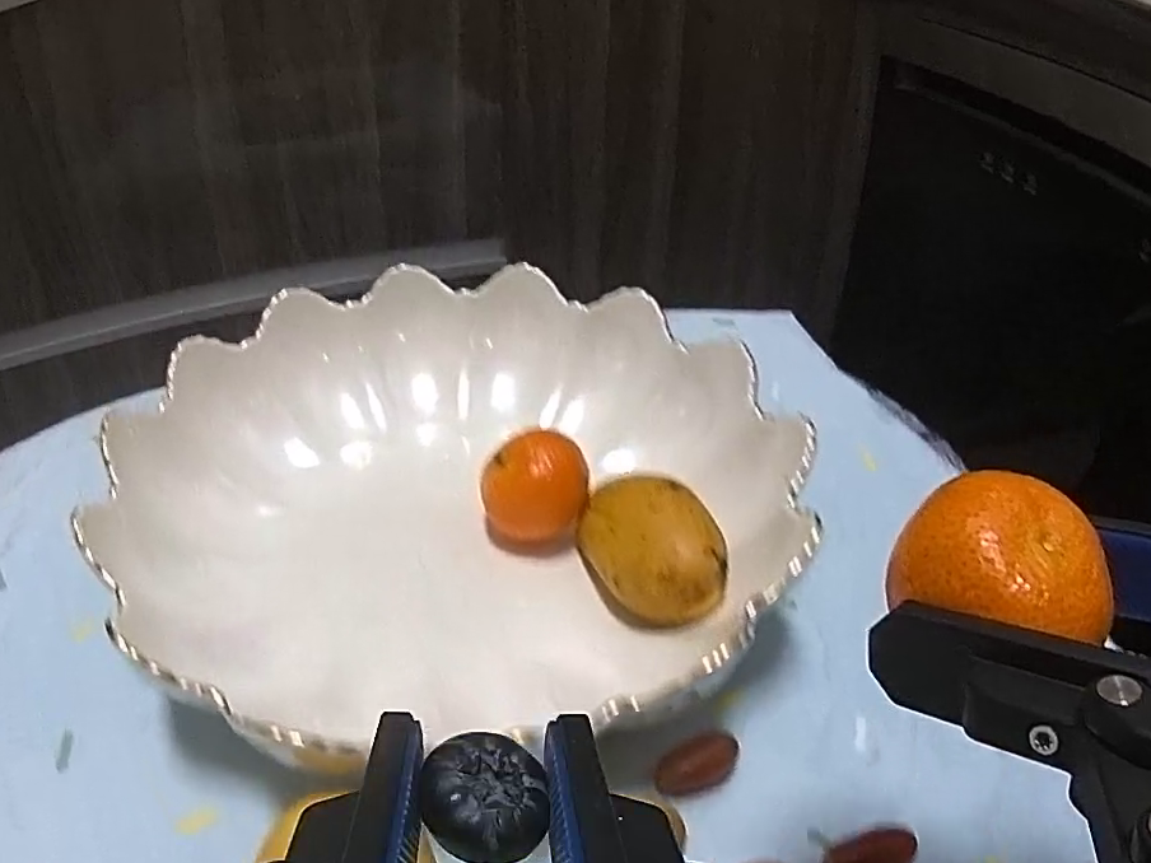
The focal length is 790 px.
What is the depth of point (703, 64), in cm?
64.0
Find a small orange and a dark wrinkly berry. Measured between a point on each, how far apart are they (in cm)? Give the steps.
Small orange: pixel (534, 488), depth ≈ 30.9 cm
Dark wrinkly berry: pixel (487, 798), depth ≈ 10.9 cm
Gap in the image plane ≈ 6.1 cm
Depth gap = 30.9 - 10.9 = 20.0 cm
Distance = √(gap in the image plane² + depth gap²) = √(6.1² + 20.0²) = 20.9 cm
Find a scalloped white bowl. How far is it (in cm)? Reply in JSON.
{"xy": [264, 541], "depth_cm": 33.5}
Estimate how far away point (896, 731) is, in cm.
25.9
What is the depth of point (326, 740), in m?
0.195
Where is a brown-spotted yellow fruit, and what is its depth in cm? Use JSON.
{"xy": [652, 547], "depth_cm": 27.8}
